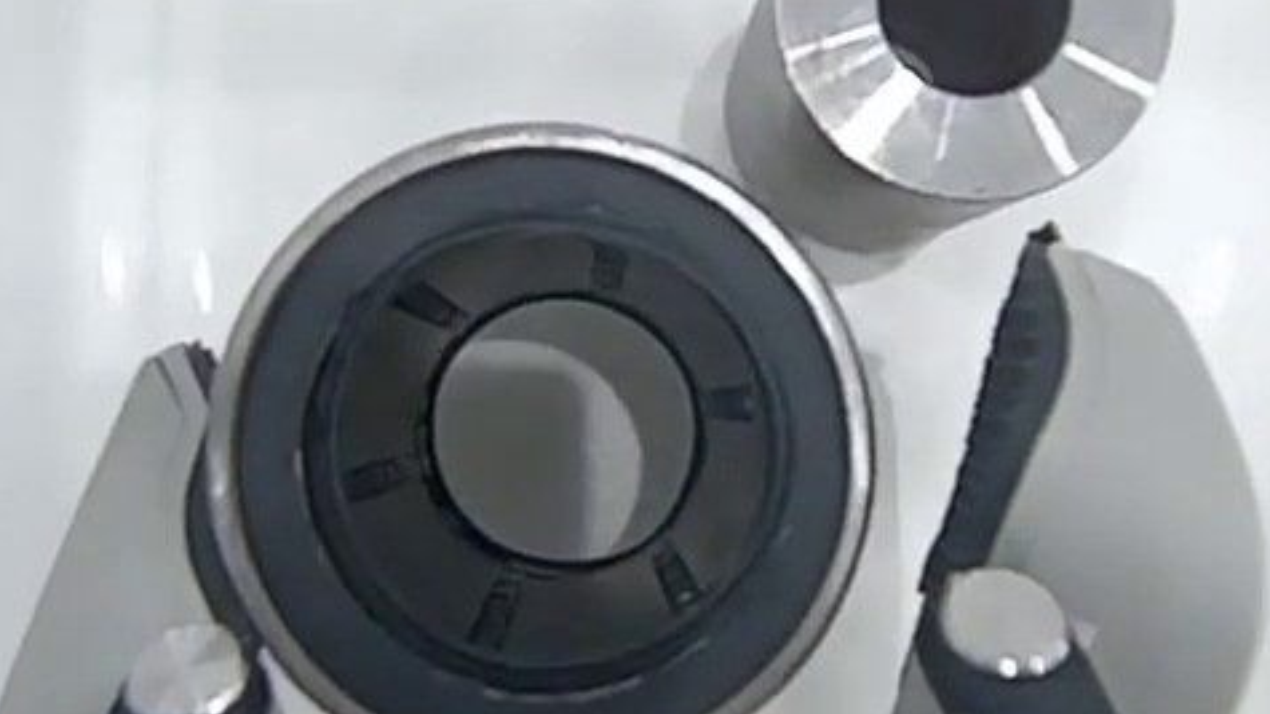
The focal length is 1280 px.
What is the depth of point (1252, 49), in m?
0.17
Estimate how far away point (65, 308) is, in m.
0.16
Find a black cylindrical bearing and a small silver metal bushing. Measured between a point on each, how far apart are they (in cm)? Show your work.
Black cylindrical bearing: at (501, 664), depth ~ 10.0 cm
Small silver metal bushing: at (966, 9), depth ~ 11.9 cm
Offset in the image plane ~ 6.9 cm
Depth offset = 11.9 - 10.0 = 1.9 cm
Straight-line distance = sqrt(offset in the image plane**2 + depth offset**2) = sqrt(6.9**2 + 1.9**2) = 7.2 cm
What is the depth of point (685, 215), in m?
0.10
